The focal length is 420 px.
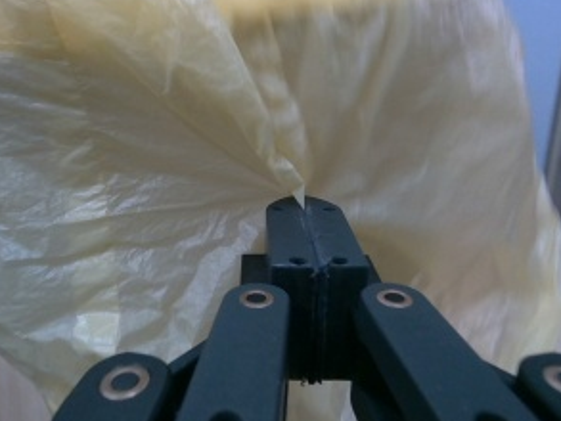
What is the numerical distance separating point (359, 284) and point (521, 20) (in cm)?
160.6

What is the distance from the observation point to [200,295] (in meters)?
0.133

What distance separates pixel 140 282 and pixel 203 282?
0.067ft

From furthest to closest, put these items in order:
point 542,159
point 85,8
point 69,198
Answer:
point 542,159 > point 69,198 > point 85,8

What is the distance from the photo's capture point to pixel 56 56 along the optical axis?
105 mm

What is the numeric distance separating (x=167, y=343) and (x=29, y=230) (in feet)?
0.180

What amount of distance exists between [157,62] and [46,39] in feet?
0.098

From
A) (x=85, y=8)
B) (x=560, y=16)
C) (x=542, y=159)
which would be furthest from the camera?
(x=542, y=159)

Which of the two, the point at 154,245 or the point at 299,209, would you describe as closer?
the point at 299,209

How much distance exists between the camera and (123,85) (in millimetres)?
109

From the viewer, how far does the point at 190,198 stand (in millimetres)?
129

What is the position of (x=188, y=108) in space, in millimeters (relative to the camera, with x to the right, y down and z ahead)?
(-25, -28, 111)

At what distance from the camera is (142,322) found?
0.432ft

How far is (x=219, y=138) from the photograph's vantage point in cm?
11.7

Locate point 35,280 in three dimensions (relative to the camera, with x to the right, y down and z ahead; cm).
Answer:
(-7.6, 2.2, 12.5)

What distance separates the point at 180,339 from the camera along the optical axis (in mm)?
132

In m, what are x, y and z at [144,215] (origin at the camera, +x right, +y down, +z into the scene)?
(-0.043, 0.002, 0.129)

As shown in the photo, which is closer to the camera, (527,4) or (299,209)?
(299,209)

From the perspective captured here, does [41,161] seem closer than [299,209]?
No

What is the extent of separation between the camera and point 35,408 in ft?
1.223

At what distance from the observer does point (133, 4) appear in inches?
4.03

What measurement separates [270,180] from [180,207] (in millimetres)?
30
